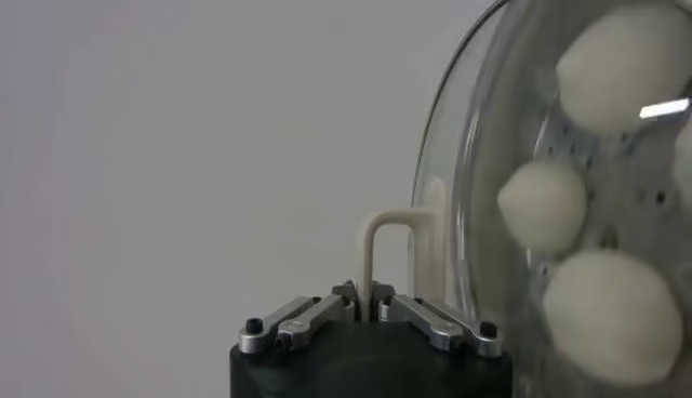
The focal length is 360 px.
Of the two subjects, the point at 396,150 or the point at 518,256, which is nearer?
the point at 518,256

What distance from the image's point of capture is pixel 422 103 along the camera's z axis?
0.524 m

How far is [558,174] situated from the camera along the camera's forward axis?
254 millimetres

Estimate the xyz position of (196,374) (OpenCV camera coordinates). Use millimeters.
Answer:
(-221, 253, 514)

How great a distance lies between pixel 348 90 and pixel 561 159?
0.320 meters

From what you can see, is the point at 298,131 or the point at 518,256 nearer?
the point at 518,256

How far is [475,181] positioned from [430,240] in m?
0.112

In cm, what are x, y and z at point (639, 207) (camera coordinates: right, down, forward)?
(17.6, 0.4, 21.2)

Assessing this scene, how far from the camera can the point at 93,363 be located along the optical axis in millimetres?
507

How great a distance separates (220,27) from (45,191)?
341mm

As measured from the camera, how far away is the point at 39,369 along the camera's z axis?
50.5cm

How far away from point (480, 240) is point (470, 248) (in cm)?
1.1

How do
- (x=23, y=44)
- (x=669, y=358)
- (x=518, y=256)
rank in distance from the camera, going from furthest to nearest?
(x=23, y=44) → (x=518, y=256) → (x=669, y=358)

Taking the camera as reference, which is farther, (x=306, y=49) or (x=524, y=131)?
(x=306, y=49)

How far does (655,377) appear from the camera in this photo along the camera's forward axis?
182 mm

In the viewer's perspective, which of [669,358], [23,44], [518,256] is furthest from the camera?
[23,44]

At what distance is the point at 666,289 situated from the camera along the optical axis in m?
0.186

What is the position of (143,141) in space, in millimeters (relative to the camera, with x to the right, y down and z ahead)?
(-294, -85, 507)

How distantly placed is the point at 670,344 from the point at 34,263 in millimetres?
692

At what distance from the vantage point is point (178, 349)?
51.2cm

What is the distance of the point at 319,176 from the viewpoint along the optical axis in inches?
20.45

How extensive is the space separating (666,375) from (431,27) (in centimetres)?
47.3

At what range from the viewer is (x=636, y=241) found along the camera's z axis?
211 millimetres
